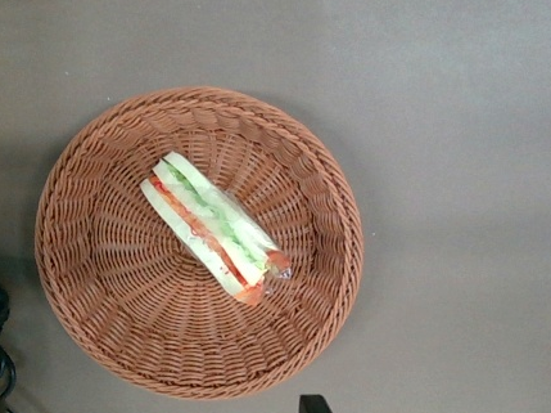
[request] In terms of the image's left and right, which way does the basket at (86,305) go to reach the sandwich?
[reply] Right.
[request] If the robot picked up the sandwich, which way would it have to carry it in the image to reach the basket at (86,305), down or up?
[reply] Down.
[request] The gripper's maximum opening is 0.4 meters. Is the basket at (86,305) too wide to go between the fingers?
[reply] No.
